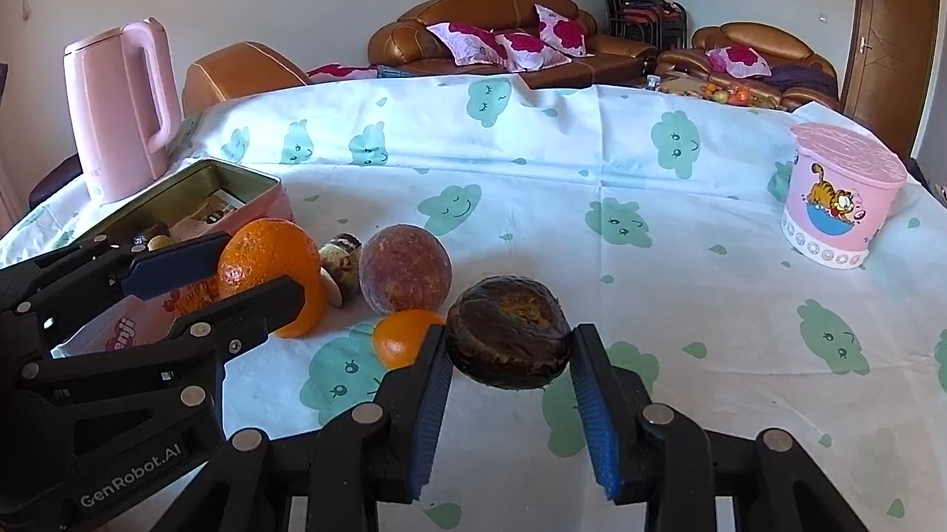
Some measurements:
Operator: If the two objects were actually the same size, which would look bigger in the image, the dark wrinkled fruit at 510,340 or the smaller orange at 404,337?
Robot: the dark wrinkled fruit
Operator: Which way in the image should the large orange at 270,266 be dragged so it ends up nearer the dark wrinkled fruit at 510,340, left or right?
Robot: right
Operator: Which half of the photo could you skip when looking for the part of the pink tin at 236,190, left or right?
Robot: right
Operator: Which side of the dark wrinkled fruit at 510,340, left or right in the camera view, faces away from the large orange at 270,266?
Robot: right
